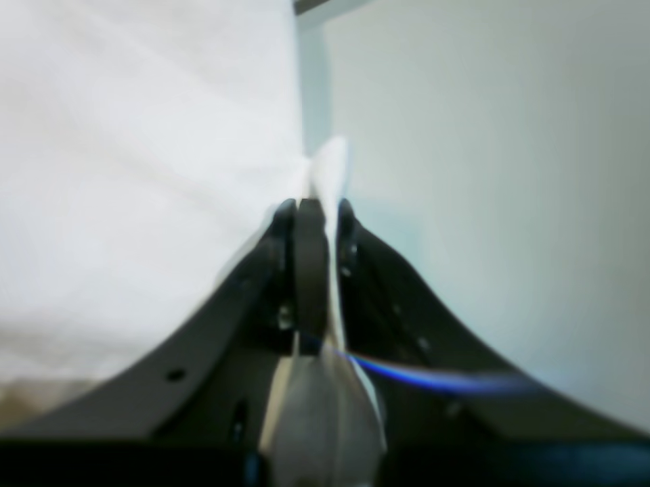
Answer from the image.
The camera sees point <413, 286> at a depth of 8 cm.
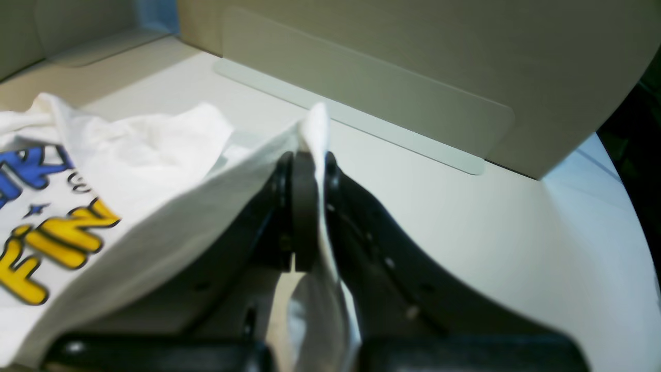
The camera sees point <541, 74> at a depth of 40 cm.
